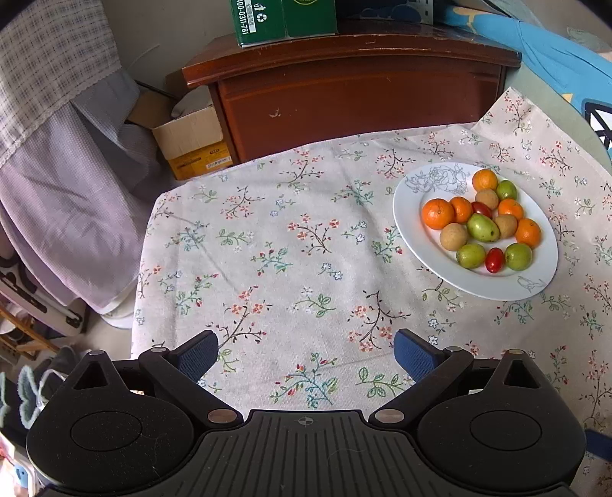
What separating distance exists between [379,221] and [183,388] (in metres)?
0.271

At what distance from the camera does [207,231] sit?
0.325 meters

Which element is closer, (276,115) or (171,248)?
(171,248)

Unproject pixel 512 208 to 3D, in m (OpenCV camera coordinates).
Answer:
(0.231, -0.062, 0.256)

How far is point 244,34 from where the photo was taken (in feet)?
0.791

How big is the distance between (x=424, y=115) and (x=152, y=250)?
0.431 m

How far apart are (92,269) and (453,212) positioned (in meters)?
0.611

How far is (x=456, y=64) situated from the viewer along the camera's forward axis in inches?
11.68

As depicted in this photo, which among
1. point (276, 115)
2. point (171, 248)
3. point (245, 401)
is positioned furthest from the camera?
point (276, 115)

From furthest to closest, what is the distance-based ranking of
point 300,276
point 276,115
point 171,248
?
point 276,115
point 171,248
point 300,276

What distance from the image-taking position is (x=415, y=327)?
22.6 centimetres

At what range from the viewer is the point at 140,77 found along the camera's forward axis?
21.14 inches

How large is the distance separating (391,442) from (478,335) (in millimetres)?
208

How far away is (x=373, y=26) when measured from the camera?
31.6cm

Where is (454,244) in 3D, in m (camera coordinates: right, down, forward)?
(0.140, -0.018, 0.245)

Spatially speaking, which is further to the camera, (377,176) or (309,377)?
(377,176)

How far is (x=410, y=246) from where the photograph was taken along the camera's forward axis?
0.256 m

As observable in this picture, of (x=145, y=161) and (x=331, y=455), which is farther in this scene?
(x=145, y=161)

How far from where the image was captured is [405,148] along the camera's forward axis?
366 mm

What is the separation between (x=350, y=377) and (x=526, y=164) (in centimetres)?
41.9

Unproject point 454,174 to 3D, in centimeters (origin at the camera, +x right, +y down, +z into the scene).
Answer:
(19.1, -11.5, 32.1)

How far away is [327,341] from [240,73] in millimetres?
304

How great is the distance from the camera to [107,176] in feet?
1.243
